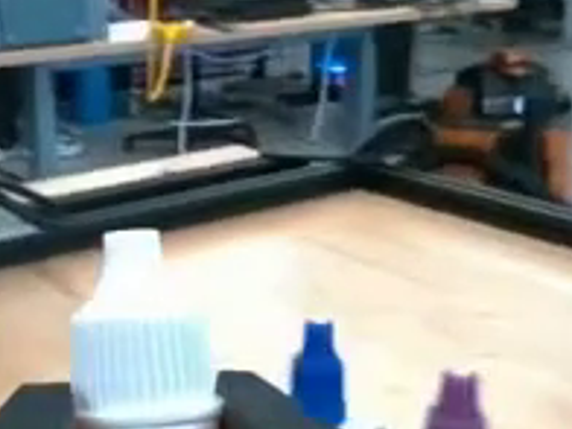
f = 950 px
Can you tell how much farther the camera is from the spot at [319, 369] than from the spot at [293, 424]? Something like 133 mm.
Figure out whether the spot at [485, 217] or the spot at [220, 4] is nearer the camera. Closer: the spot at [485, 217]
Determine whether the spot at [506, 304] or the spot at [383, 4] is closer to the camera. The spot at [506, 304], by the look of it.
Does the spot at [512, 135] lie beyond 2000 mm of the camera? Return a boolean. true
